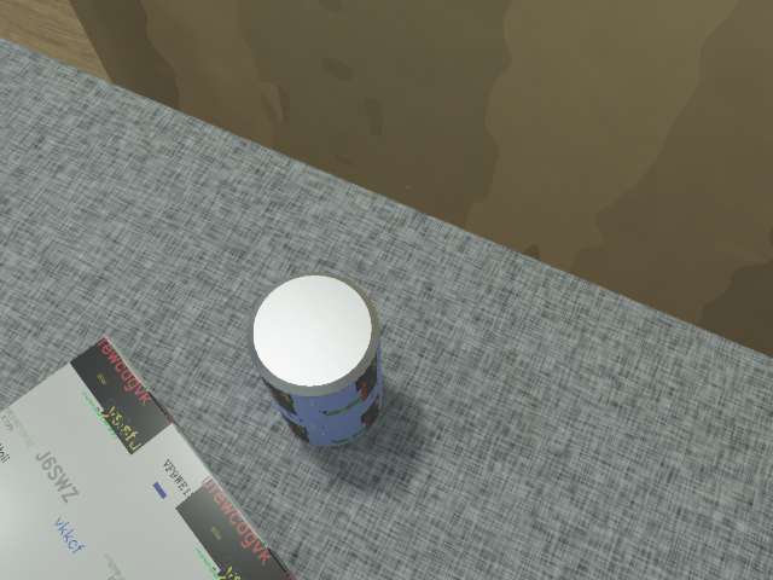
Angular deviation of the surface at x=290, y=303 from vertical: 90°
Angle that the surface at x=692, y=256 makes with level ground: 90°
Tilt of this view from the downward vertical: 24°
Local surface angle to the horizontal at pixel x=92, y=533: 0°
